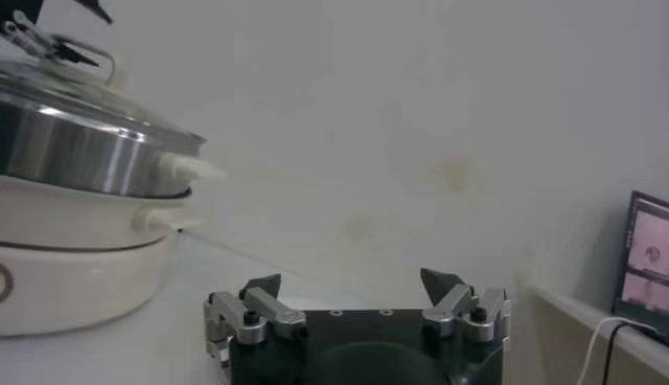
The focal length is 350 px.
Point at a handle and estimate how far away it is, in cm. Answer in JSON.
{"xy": [186, 168], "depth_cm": 35.7}
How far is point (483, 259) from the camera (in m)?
0.75
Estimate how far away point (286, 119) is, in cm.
73.5
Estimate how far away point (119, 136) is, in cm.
31.7
